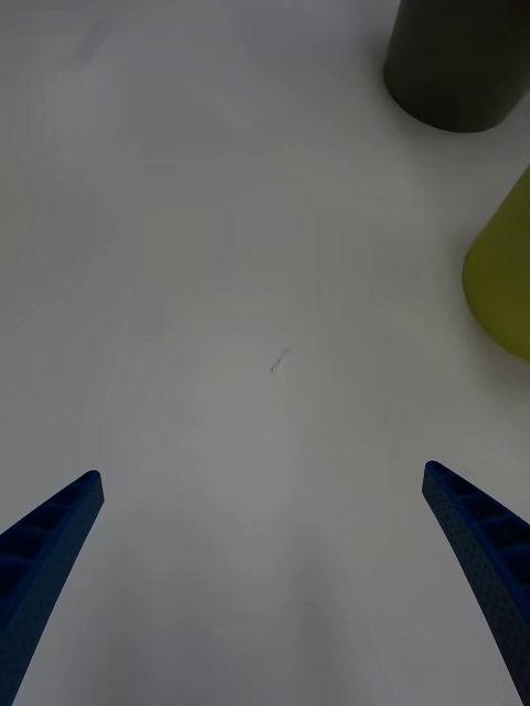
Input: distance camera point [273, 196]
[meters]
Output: Close to 0.419 m.
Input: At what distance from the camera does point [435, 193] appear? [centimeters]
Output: About 45.2 cm.
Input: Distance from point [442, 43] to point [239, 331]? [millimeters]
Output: I get 351 mm.
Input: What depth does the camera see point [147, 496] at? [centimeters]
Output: It's about 30.2 cm away.
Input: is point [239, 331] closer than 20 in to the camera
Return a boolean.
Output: true
